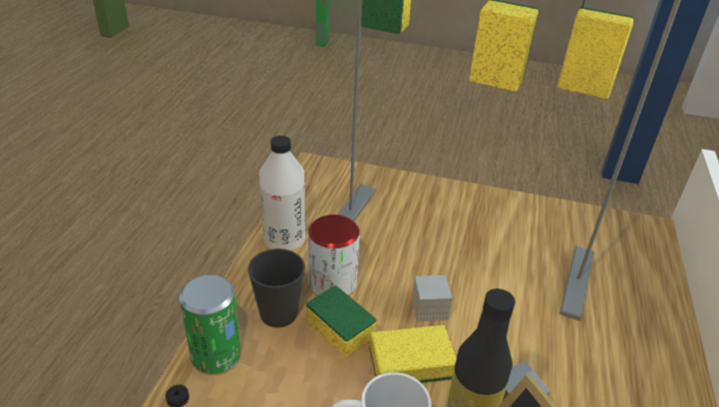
Quick one: depth of the can at pixel column 210, row 323? Round it. Write numbers in words. thirty inches
Which is the more faraway one, the spot at pixel column 246, row 213 or the sponge at pixel column 594, row 52? the spot at pixel column 246, row 213
Does the bottle at pixel column 481, row 369 appear closer to the camera than the spot at pixel column 508, row 53 in this picture? (Y/N) Y
How far from the camera would you say the spot at pixel column 83, row 215 is? Round it. Write numbers in words. eighty-eight inches
